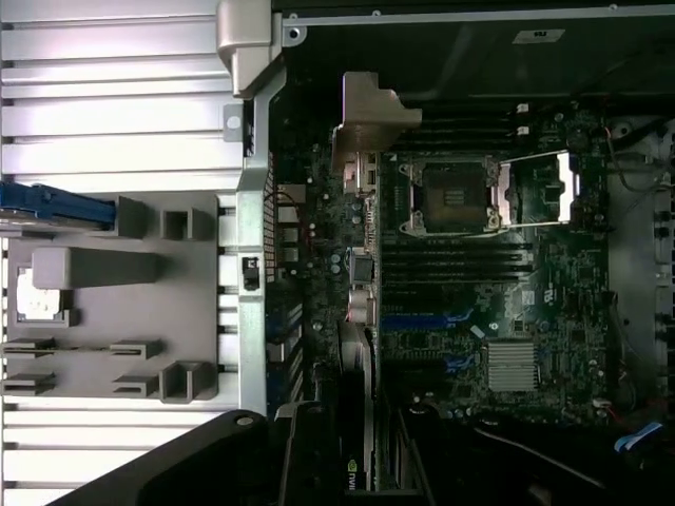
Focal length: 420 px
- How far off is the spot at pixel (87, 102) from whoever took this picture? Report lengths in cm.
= 42.8
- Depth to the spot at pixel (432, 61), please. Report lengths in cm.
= 31.5
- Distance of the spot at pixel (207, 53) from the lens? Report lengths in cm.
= 42.0
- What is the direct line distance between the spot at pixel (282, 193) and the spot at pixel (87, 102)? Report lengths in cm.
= 24.6
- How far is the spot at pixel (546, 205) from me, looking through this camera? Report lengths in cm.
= 38.5
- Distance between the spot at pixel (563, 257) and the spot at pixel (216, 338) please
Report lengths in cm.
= 34.2
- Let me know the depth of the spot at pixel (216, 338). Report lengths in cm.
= 41.3
